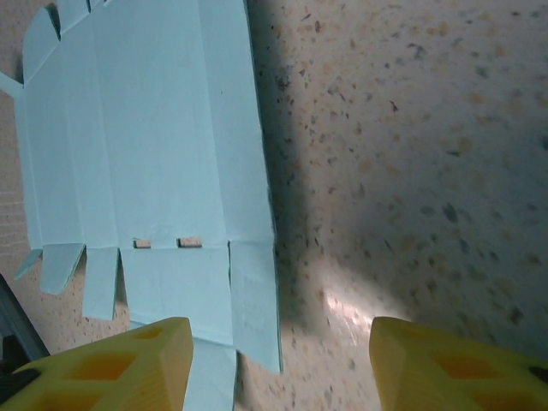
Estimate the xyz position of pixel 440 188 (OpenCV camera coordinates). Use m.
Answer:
(0.045, -0.006, 0.091)

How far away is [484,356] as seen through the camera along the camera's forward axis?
0.222ft

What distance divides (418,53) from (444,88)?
13 millimetres

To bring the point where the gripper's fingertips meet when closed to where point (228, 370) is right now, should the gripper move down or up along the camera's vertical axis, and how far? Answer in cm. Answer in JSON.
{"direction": "down", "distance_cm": 4.0}

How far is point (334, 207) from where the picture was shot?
0.11 m

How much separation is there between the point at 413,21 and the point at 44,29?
0.928 feet

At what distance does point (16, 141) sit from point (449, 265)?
1.312 feet

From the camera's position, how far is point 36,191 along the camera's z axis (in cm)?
30.0

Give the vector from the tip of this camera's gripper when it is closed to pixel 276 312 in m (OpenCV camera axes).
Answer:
(-0.001, 0.002, 0.026)

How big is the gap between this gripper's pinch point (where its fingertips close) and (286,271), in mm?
37

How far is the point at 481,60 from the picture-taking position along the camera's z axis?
0.271 ft

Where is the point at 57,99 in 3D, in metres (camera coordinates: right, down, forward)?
(-0.167, -0.084, 0.255)

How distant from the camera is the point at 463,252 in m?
0.09

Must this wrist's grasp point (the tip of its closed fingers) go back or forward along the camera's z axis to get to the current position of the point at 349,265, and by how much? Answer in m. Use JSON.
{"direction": "forward", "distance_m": 0.018}

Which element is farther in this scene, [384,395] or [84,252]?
[84,252]

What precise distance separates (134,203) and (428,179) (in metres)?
0.16

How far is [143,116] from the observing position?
0.18 meters

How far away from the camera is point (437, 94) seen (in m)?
0.09

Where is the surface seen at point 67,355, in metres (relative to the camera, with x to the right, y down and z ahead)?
(-0.043, 0.031, 0.069)

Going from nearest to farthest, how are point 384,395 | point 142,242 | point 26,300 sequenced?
point 384,395, point 142,242, point 26,300

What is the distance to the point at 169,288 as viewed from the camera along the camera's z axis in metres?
0.18

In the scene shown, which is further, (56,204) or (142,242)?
(56,204)

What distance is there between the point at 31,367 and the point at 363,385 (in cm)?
9.4

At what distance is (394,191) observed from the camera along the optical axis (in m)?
0.10

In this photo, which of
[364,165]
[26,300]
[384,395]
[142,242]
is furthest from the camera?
[26,300]

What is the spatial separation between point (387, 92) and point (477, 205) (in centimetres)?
4.0
